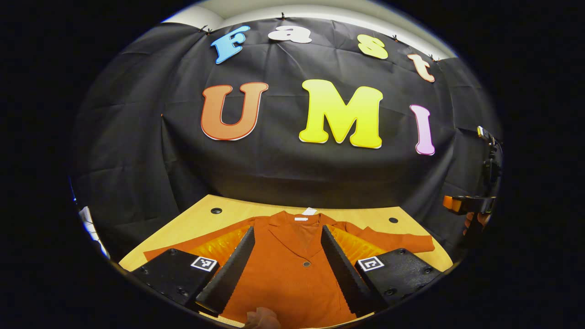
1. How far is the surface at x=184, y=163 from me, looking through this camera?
24 inches
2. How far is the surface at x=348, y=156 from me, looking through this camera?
22 inches
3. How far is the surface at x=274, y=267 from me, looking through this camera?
12 inches
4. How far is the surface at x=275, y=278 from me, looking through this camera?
10 inches
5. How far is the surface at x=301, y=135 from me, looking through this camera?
22 inches
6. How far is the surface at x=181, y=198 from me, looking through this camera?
25 inches
